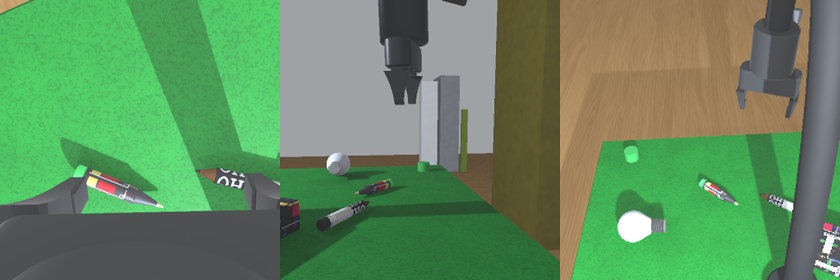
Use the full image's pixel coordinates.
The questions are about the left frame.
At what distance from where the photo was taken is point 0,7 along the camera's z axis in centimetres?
93.2

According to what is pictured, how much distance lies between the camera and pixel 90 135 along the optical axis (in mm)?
341

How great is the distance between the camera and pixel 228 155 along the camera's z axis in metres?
0.322

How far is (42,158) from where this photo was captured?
1.176ft

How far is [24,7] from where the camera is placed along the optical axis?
0.314 meters

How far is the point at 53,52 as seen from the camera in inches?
12.67

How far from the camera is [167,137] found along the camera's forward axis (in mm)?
328

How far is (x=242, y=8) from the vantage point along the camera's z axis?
28.0 cm

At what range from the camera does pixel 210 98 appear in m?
0.308
